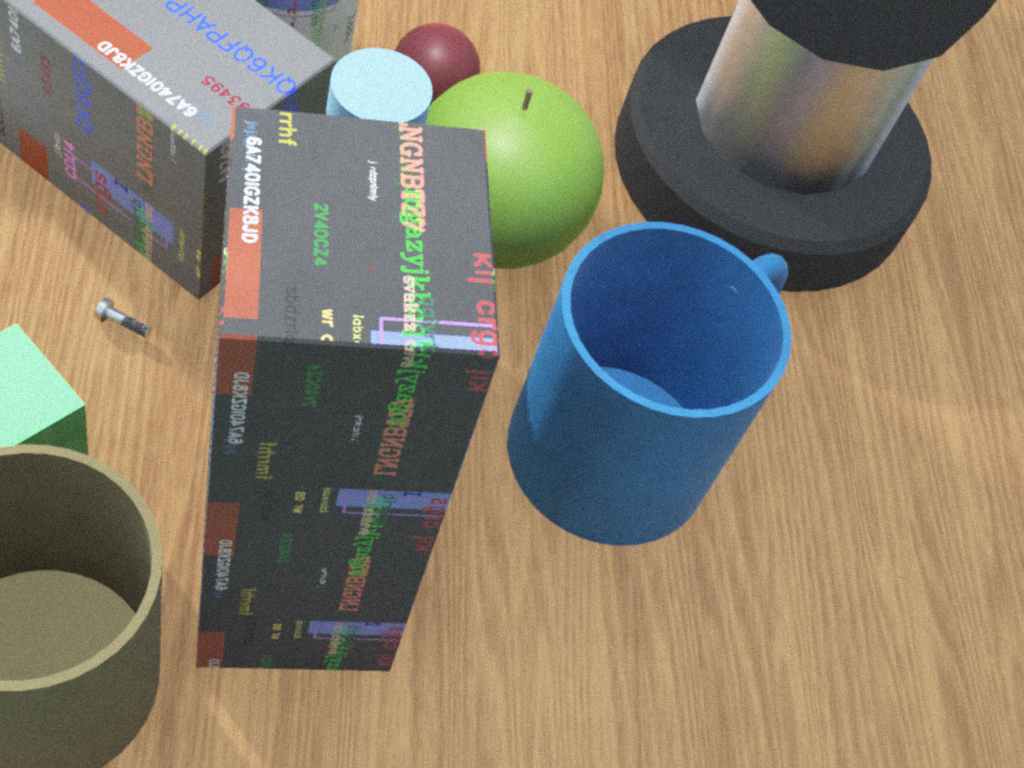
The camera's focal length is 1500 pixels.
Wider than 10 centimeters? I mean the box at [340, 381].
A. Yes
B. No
B

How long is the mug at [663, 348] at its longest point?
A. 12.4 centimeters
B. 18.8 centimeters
A

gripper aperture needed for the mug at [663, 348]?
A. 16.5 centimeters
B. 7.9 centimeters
B

